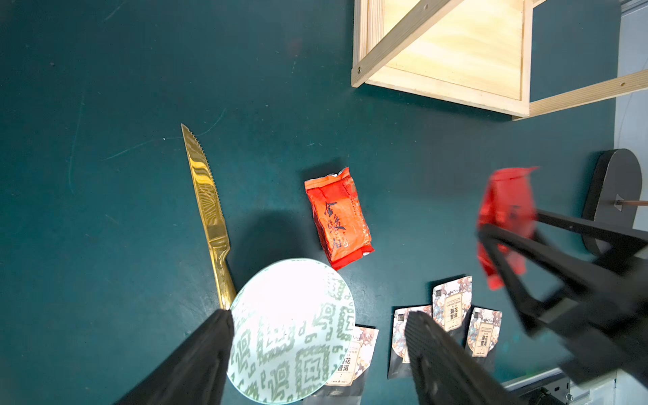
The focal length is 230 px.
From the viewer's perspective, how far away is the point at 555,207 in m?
0.421

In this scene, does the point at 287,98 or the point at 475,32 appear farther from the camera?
the point at 475,32

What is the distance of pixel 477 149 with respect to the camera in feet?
1.140

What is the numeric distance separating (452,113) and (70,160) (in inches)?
16.89

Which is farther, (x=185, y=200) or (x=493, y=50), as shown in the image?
(x=493, y=50)

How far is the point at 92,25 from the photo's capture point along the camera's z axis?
0.189 metres

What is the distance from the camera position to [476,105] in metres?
0.316

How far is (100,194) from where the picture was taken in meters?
0.193

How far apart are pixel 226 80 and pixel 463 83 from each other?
0.984ft

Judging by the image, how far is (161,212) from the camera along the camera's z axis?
208 mm

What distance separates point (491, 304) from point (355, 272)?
0.850 feet

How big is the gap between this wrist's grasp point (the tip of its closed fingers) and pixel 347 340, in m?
0.147

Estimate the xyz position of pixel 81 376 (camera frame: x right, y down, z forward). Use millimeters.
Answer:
(-201, 144, 191)

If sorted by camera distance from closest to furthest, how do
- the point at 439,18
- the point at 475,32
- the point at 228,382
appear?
the point at 439,18 → the point at 228,382 → the point at 475,32

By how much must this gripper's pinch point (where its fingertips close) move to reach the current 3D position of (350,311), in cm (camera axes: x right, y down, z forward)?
(2.9, 5.3, 12.1)

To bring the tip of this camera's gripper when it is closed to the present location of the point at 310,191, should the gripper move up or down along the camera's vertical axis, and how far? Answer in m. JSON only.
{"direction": "up", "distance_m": 0.055}

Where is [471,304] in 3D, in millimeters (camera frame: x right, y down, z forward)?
(233, 157, 349)

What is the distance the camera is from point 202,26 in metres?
0.217

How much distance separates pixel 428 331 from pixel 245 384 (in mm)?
179

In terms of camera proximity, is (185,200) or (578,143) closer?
(185,200)

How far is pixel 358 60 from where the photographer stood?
10.16 inches

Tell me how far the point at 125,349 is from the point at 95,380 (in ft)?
0.096

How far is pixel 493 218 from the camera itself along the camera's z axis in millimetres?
173

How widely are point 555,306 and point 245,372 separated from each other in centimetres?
23.4

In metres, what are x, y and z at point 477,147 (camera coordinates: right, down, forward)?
(0.240, -0.069, 0.347)

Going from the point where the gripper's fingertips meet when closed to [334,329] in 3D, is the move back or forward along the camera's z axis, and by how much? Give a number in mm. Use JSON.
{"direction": "forward", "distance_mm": 134}

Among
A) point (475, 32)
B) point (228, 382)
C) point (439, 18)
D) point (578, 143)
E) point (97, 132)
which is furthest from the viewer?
point (578, 143)
